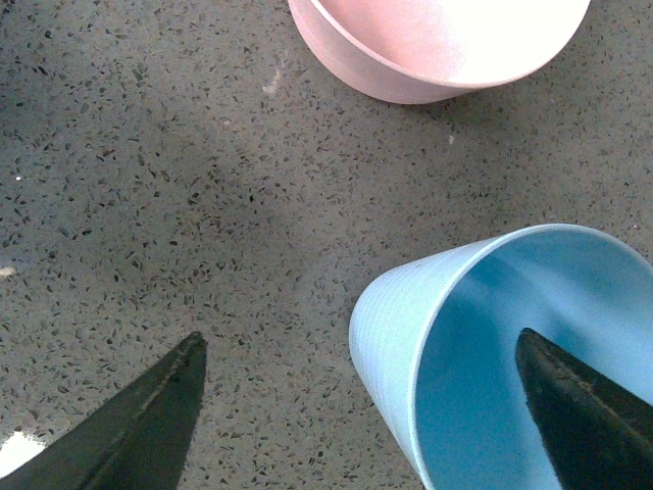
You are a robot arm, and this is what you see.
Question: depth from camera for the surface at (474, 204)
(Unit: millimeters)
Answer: 180

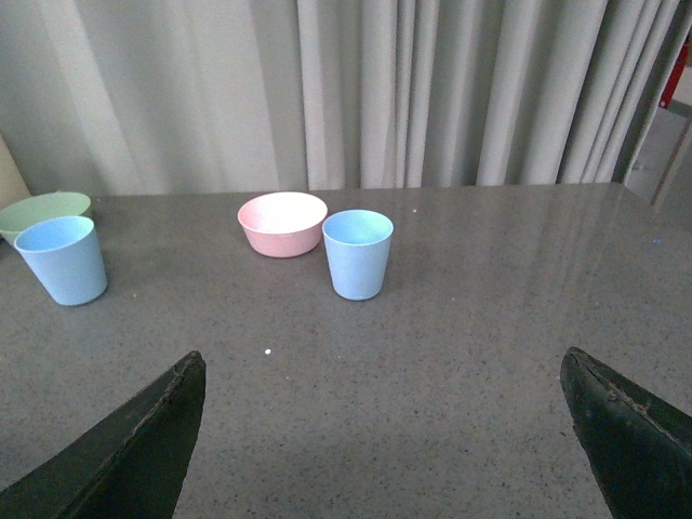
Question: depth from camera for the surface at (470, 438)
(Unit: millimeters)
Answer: 343

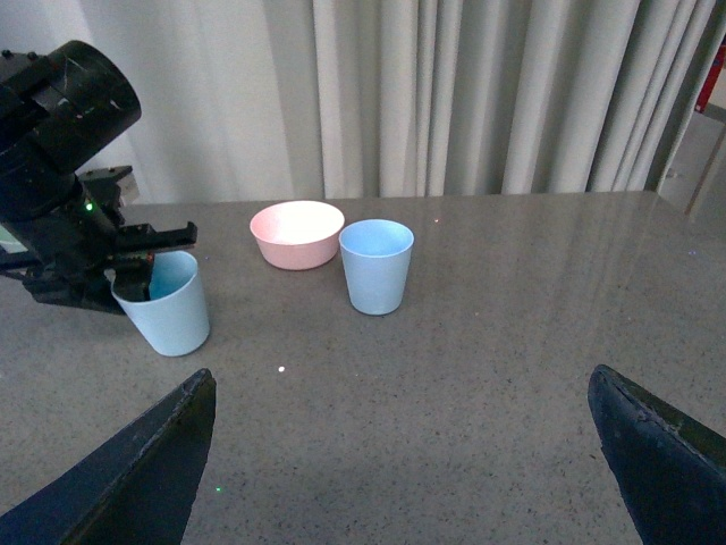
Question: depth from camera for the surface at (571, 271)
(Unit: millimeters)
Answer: 559

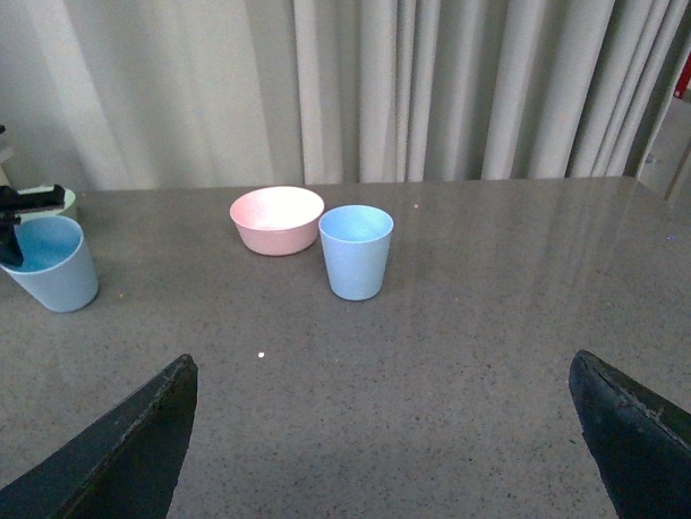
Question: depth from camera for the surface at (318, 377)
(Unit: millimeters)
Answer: 397

